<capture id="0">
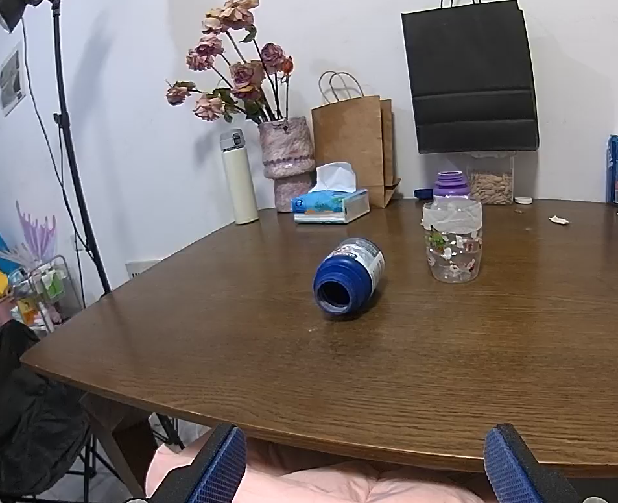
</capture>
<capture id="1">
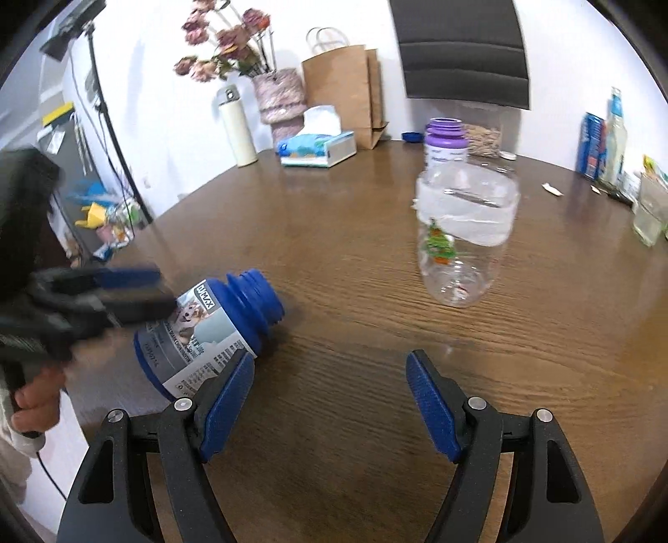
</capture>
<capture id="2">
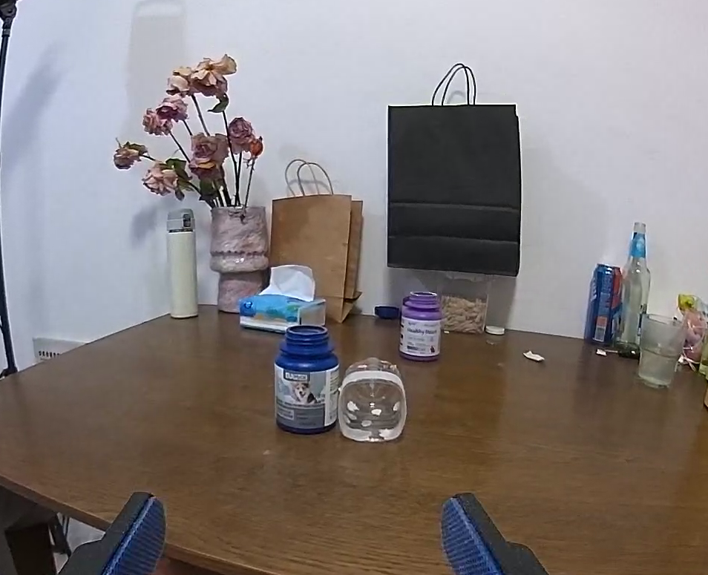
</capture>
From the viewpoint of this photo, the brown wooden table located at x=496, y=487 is 34 cm away.
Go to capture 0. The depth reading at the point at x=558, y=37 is 68 cm.
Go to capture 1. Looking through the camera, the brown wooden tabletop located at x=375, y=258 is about 23 cm away.
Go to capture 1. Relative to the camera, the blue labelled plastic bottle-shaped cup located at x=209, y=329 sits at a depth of 13 cm.
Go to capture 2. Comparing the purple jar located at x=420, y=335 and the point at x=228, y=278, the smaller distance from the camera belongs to the purple jar located at x=420, y=335.
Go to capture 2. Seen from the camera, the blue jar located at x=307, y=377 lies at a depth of 42 cm.
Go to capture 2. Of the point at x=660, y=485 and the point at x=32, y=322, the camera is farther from the point at x=32, y=322.
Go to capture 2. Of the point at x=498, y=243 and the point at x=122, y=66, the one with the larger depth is the point at x=122, y=66.
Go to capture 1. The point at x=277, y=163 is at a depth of 56 cm.
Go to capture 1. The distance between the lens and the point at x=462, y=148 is 27 cm.
